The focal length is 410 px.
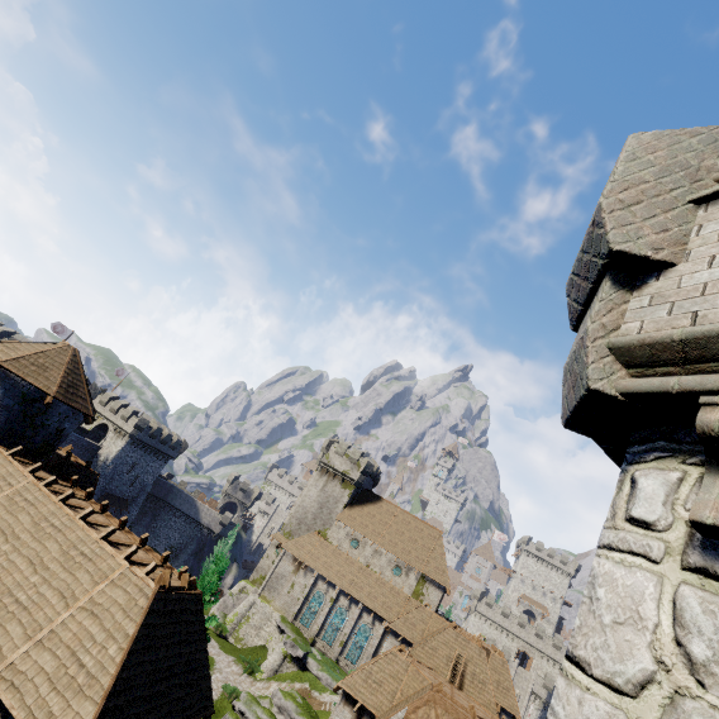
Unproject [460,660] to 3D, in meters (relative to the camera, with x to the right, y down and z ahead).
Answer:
(7.73, 23.28, 31.49)

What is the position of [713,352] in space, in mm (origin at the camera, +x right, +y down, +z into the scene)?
(2477, -46, 2877)

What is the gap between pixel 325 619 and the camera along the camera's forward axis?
44.0 m

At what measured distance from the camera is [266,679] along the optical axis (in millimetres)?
37070

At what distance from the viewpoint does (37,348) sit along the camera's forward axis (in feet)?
63.6

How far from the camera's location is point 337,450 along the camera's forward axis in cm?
5564

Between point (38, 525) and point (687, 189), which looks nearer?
point (687, 189)

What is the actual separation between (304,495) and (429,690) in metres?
33.0

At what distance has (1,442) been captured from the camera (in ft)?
57.0

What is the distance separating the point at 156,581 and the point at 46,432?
34.2 ft

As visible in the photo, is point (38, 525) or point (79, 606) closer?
point (79, 606)

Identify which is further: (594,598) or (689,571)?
(594,598)

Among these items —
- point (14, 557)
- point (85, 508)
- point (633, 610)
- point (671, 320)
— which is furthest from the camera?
point (85, 508)

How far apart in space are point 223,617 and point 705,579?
53.1m

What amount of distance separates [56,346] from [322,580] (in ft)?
125

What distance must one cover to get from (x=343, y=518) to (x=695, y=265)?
53.0 metres

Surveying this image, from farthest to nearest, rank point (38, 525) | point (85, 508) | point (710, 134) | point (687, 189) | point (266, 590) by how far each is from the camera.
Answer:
point (266, 590)
point (85, 508)
point (38, 525)
point (710, 134)
point (687, 189)

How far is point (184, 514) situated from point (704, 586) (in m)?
75.2

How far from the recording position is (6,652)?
10951 millimetres

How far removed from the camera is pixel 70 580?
1272 cm

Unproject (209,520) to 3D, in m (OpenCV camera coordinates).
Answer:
(-25.09, 26.93, 67.15)

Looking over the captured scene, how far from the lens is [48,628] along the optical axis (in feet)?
37.8

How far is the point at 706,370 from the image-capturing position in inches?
115
